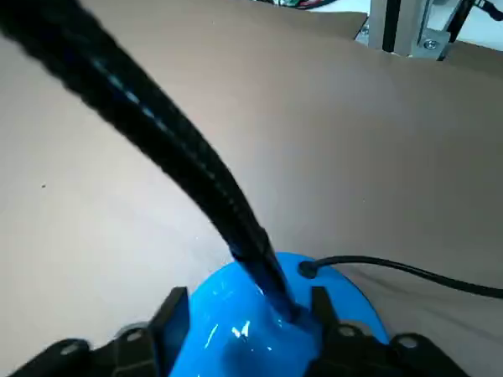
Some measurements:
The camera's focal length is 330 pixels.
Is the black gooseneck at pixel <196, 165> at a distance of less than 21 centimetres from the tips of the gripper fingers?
Yes.

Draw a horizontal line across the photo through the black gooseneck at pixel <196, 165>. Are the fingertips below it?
Yes.

